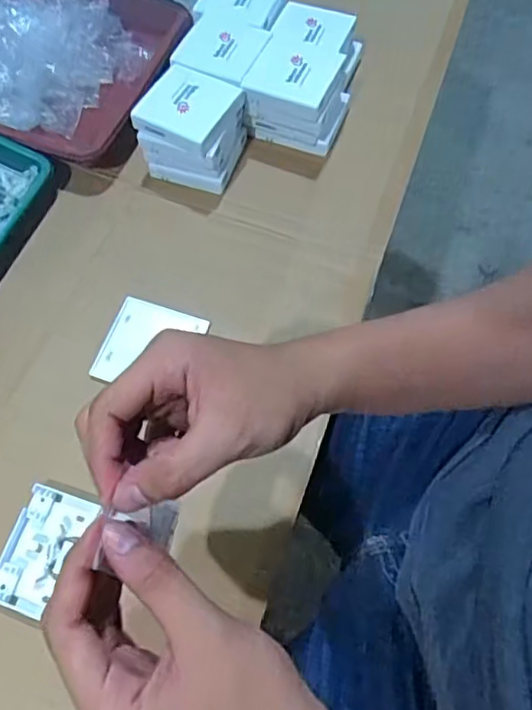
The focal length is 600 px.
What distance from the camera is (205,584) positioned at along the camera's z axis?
1.568 feet

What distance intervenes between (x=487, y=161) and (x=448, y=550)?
1575 millimetres

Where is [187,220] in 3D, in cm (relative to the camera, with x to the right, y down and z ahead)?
(-8.2, -14.0, 59.9)

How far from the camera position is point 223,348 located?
1.058 feet

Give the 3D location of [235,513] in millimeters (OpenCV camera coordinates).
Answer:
(-26, 122, 498)

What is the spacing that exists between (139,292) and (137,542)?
0.312m

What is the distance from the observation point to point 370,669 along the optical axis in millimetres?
417

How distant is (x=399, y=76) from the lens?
3.482 ft

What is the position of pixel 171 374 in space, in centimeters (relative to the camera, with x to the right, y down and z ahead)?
(-4.8, 0.8, 30.1)

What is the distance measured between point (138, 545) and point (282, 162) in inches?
18.83

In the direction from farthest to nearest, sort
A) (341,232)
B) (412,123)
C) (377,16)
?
(412,123) → (377,16) → (341,232)

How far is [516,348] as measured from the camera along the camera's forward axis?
1.263ft

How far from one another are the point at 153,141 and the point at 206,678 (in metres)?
0.462

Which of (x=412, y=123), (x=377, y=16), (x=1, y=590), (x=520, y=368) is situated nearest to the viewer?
(x=520, y=368)

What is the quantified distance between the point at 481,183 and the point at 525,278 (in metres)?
1.315

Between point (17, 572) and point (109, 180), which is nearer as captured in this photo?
point (17, 572)

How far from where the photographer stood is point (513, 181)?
1625mm

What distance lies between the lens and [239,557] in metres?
0.487

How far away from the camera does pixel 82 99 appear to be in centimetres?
64.7

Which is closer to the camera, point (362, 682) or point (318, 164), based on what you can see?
point (362, 682)

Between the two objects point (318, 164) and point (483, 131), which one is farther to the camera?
point (483, 131)

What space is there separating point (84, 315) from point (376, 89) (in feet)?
2.672

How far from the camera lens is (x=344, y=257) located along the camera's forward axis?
0.596 meters
